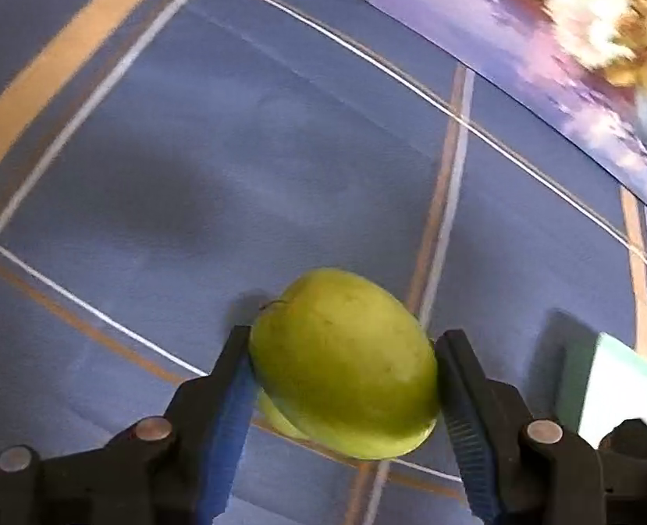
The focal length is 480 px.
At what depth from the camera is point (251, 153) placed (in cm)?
23.7

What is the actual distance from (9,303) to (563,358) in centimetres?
30.6

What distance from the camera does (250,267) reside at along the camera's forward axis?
0.712 feet

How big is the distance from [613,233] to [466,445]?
0.344 m

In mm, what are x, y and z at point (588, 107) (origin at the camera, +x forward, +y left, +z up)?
(345, -224, 127)

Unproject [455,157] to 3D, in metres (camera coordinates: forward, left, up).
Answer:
(0.297, -0.086, 0.067)

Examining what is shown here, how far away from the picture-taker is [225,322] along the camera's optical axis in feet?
0.670

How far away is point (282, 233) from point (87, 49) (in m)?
0.147

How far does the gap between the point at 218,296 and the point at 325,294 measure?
11.6 cm

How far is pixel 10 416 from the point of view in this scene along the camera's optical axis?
0.500 ft

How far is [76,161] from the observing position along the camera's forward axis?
7.78 inches

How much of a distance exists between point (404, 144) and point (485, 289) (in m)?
0.100

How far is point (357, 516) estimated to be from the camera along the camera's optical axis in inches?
7.70

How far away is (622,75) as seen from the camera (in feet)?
1.029

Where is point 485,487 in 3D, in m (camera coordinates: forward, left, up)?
(0.071, -0.027, -0.039)

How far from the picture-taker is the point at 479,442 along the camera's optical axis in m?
0.077

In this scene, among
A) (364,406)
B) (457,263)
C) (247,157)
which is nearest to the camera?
(364,406)

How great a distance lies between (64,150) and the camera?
19.6 centimetres

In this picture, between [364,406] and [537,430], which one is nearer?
[537,430]

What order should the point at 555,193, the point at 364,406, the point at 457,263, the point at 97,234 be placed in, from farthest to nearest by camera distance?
the point at 555,193
the point at 457,263
the point at 97,234
the point at 364,406

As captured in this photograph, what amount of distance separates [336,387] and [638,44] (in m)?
0.370

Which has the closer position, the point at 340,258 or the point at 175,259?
the point at 175,259

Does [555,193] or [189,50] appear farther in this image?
[555,193]
